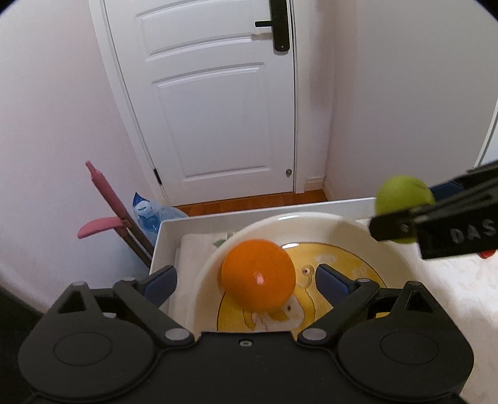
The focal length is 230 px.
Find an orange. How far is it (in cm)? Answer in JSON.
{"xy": [258, 274], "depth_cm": 16.7}
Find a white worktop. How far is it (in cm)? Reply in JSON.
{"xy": [174, 224], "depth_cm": 23.6}
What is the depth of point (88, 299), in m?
0.072
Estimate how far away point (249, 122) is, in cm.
105.1
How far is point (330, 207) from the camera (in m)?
0.233
